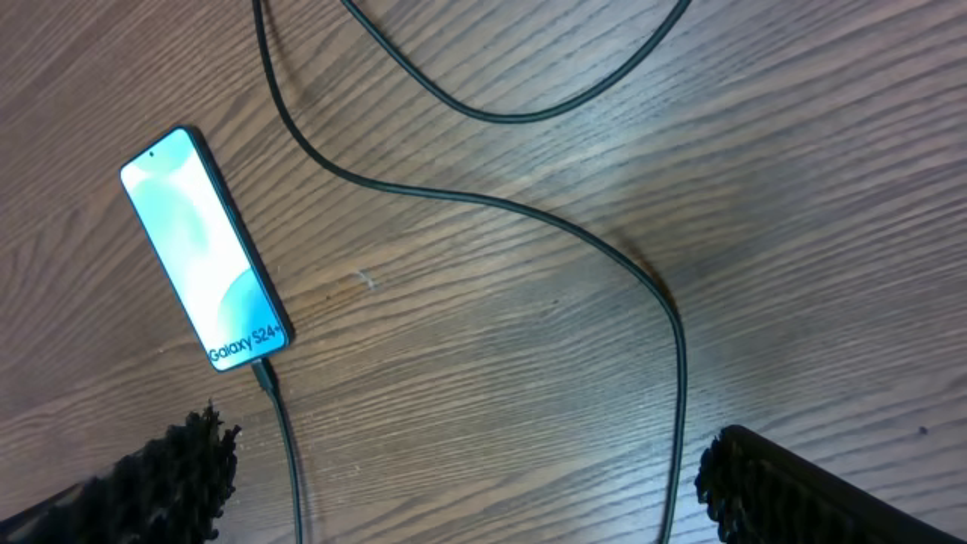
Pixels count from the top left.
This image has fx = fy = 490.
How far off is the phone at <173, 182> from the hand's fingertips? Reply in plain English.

The gap from the gripper tips to the phone at <173, 182> is around 31.6 cm.

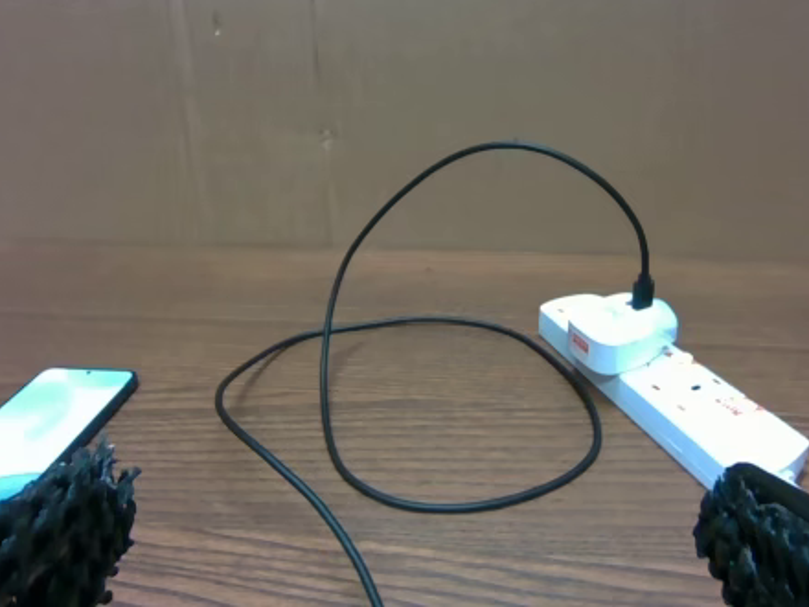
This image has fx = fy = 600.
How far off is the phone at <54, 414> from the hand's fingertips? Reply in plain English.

The gap from the gripper tips to the phone at <54, 414> is around 38.7 cm.

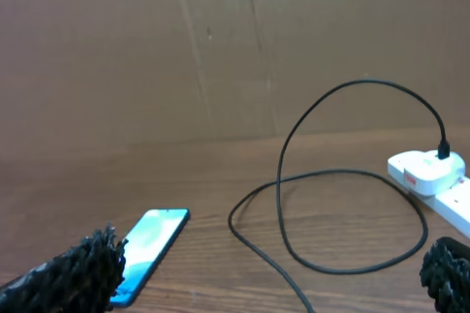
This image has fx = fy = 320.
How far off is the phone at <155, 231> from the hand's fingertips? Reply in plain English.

The gap from the gripper tips to the phone at <155, 231> is around 39.5 cm.

